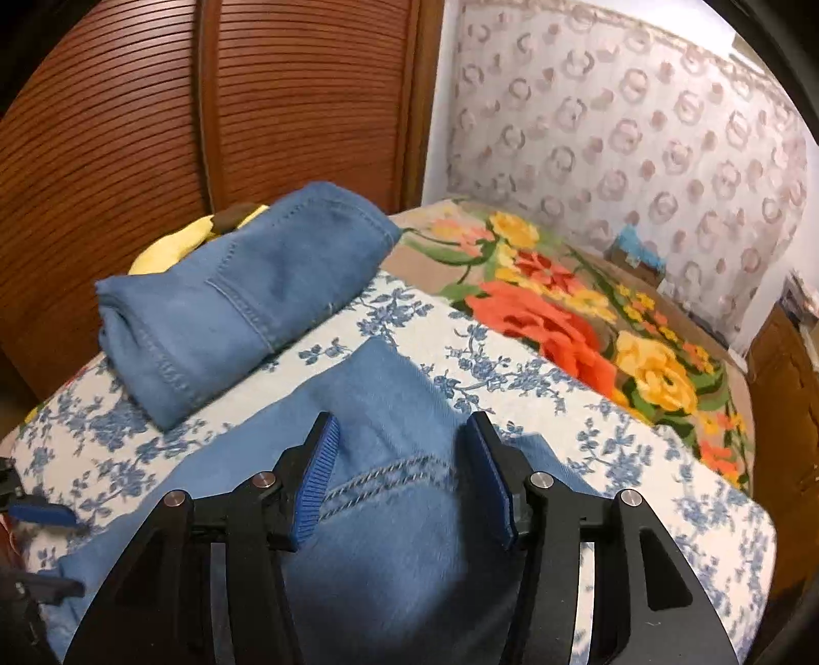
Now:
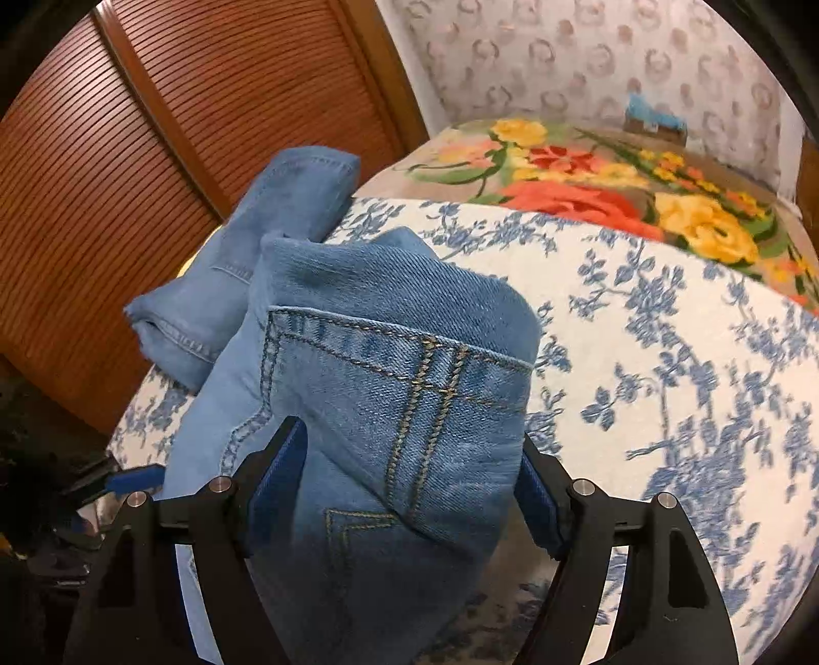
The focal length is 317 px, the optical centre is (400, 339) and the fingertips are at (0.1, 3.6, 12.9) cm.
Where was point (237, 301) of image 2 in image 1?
[242, 346]
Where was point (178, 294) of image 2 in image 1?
[171, 303]
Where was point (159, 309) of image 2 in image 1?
[142, 310]
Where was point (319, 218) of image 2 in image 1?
[349, 284]
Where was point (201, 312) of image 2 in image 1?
[199, 344]
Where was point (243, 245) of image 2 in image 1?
[260, 278]
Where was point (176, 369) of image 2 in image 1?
[147, 395]
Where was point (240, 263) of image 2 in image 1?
[254, 301]
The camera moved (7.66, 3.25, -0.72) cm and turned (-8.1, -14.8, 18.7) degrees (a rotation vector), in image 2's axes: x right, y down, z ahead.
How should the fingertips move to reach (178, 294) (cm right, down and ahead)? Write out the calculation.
Same point in image 1: (171, 303)
Lens distortion: too large to triangulate
Depth by eye ≈ 22.9 cm
Right of the camera ≈ -19.8 cm
Down from the camera ≈ -4.0 cm
From the fingertips = (right, down, depth) - fingertips = (-19.8, -4.0, 22.9) - (0.1, 3.6, 12.9) = (-19.9, -7.6, 10.0) cm
If I closed now, would that point be between the fingertips? no
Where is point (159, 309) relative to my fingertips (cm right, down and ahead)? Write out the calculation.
Same point in image 1: (142, 310)
Lens distortion: too large to triangulate
Depth by eye ≈ 22.2 cm
Right of the camera ≈ -21.7 cm
Down from the camera ≈ -2.7 cm
From the fingertips = (right, down, depth) - fingertips = (-21.7, -2.7, 22.2) - (0.1, 3.6, 12.9) = (-21.8, -6.3, 9.3) cm
If I closed now, would that point be between the fingertips? no
